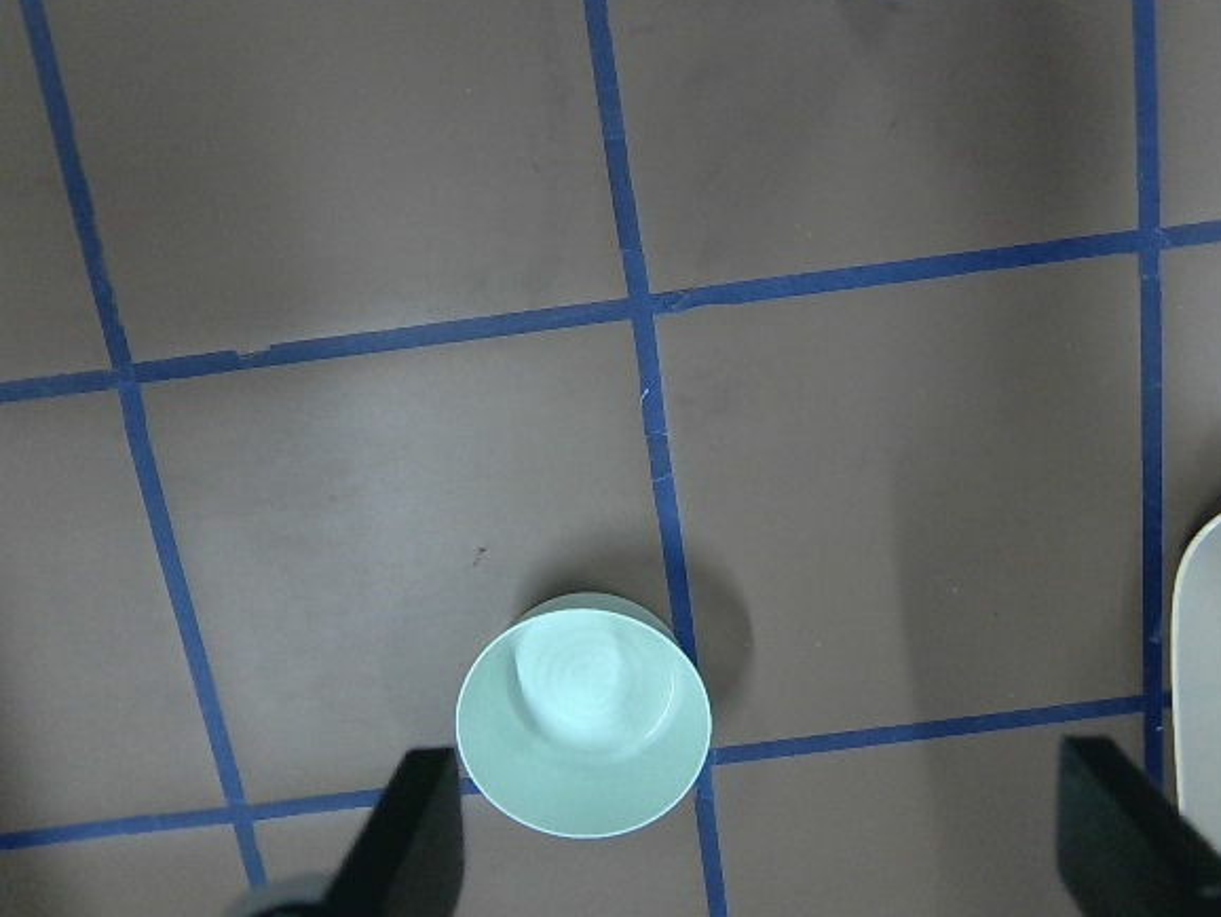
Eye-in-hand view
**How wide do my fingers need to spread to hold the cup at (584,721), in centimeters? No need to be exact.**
11 centimeters

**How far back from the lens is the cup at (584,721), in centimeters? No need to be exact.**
50 centimeters

